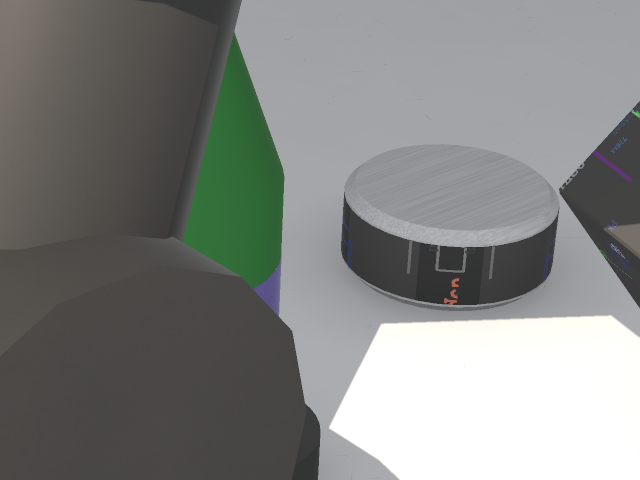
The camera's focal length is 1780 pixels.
Less than 440 millimetres from the camera: is that where the can @ (449, 227) is?
A. No
B. Yes
A.
How far is point (443, 320) from where the picture was taken?
A. 412 millimetres
B. 251 millimetres
C. 153 millimetres
D. 677 millimetres
D.
how far away is point (597, 133) from the camera in this shot
A. 1430 millimetres
B. 491 millimetres
C. 838 millimetres
C.
What distance is point (199, 180) from the camera at?
A. 269 millimetres
B. 712 millimetres
C. 437 millimetres
C.
How far is point (224, 465) to the can @ (449, 227)?
A. 374 millimetres
B. 184 millimetres
A.
Now determine: point (445, 150) or point (224, 465), which is farther from the camera?
A. point (224, 465)
B. point (445, 150)
B.
Between point (348, 209) and point (125, 163), which is further from where the shot was taken?
A. point (125, 163)
B. point (348, 209)
B.
